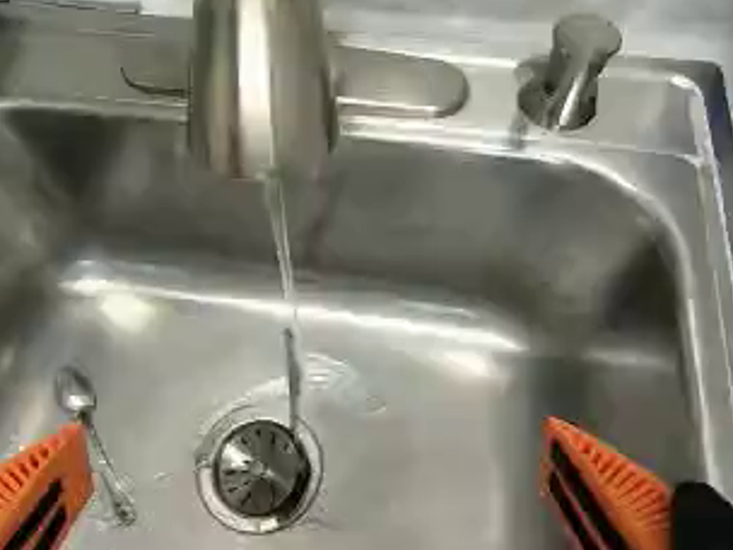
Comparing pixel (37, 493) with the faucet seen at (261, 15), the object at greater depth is the faucet seen at (261, 15).
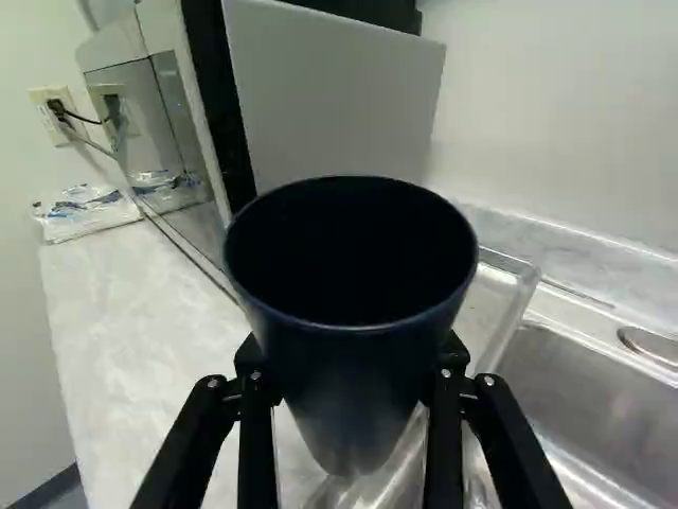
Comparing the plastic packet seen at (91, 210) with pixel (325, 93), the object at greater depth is the plastic packet seen at (91, 210).
